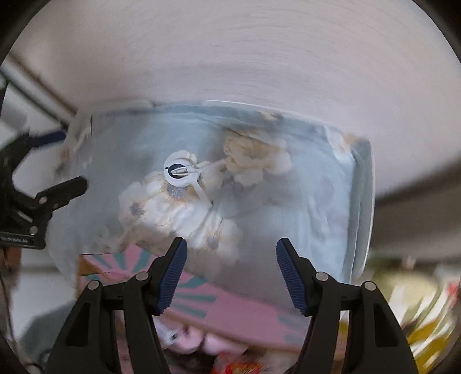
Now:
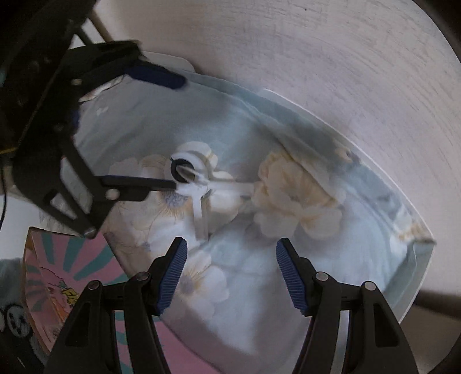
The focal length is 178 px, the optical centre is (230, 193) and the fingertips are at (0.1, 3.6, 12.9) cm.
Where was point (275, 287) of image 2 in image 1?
[269, 213]
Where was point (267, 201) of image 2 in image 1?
[237, 166]
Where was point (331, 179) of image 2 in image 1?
[271, 136]
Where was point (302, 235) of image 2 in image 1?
[268, 175]
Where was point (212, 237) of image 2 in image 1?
[214, 202]
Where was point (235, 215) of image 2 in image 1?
[222, 182]
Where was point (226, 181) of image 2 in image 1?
[207, 165]
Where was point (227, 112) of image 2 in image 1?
[188, 125]
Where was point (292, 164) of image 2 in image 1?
[242, 138]
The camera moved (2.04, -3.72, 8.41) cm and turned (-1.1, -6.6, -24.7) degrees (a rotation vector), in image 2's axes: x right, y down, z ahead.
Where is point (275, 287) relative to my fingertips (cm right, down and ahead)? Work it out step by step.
In image 1: (269, 213)
Lens distortion: too large to triangulate
Depth: about 14.1 cm
Right of the camera: about 4.1 cm
Down from the camera: about 8.5 cm
From the fingertips = (right, down, depth) - fingertips = (4.1, 8.5, 14.1) - (0.1, 3.6, 12.9) = (4.0, 4.9, 1.2) cm
If I closed now, would that point be between the fingertips? no
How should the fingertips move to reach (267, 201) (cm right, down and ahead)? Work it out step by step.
In image 1: (237, 166)
Lens distortion: small
Without the rotation = (237, 166) rotated by (1.1, 6.6, 24.7) degrees = (269, 172)
Parallax in y = 172 - 201 = -29 px
Pixels from centre = 172 - 193 = -21 px
Depth = (focal length * move down - pixels from centre * move ahead) / parallax = (178 * (-3.72) - (-21) * 8.41) / (-29) = (-662.16 - (-176.61)) / (-29) = -485.55 / (-29) = 16.7 cm
Right of the camera = (x - centre x) * depth / focal length = (267 - 230) * 16.7 / 178 = 3.5 cm
Down from the camera = (y - centre y) * depth / focal length = (201 - 193) * 16.7 / 178 = 0.8 cm
From the fingertips = (right, down, depth) - fingertips = (3.5, 0.8, 16.7) - (0.1, 3.6, 12.9) = (3.4, -2.8, 3.8) cm
If I closed now, would that point be between the fingertips? no
